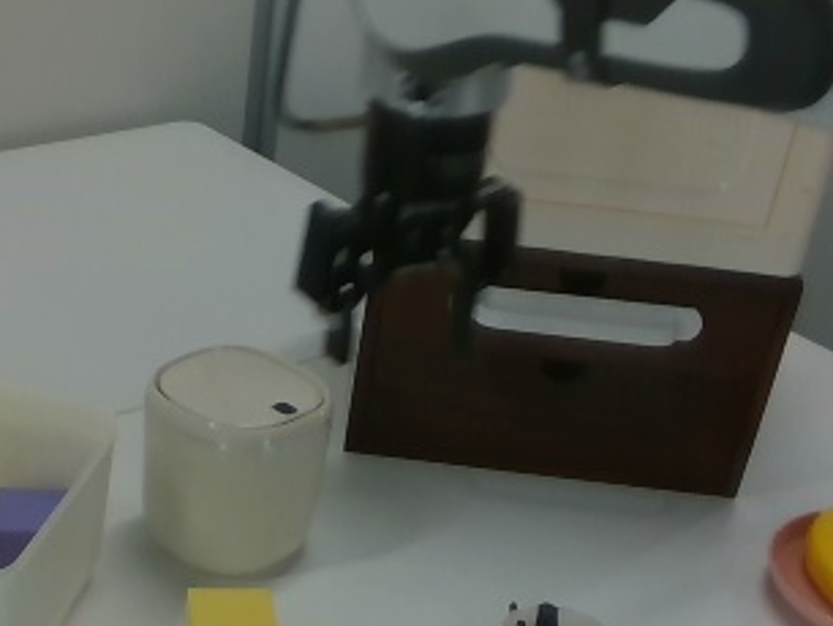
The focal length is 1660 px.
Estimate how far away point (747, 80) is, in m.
0.694
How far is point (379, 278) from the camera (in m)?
1.008
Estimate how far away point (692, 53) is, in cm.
70.4
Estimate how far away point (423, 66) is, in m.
0.812
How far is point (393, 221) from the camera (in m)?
0.997
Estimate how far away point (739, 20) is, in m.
0.686
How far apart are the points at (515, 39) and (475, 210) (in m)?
0.263
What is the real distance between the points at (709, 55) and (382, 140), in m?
0.292
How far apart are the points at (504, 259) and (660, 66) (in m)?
0.338
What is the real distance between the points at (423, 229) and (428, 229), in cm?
0.4
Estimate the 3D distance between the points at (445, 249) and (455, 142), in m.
0.088
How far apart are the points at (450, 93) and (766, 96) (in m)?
0.264
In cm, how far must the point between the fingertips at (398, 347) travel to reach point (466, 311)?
4.9
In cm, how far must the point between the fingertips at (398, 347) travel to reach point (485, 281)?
6.9
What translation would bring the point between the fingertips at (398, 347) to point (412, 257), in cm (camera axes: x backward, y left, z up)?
4.9, -0.3, 5.0
